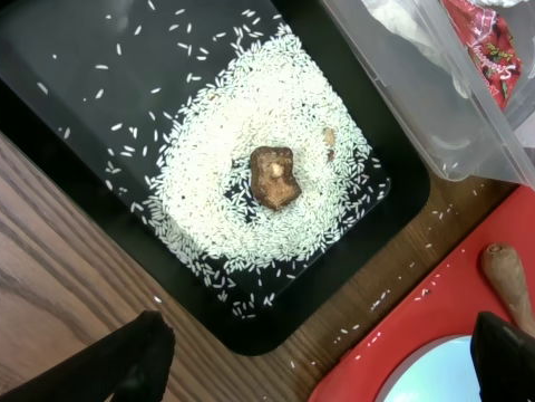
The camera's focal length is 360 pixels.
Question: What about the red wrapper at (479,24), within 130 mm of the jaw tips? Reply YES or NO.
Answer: NO

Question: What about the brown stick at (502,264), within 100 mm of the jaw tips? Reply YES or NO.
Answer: NO

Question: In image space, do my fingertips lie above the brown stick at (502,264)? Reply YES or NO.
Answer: NO

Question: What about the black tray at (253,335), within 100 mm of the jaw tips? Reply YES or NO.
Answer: NO

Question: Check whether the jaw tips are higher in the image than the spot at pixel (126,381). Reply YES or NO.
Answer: YES

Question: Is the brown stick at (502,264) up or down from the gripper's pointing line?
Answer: down

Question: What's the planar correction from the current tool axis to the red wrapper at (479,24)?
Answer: right by 121 mm, then up by 74 mm

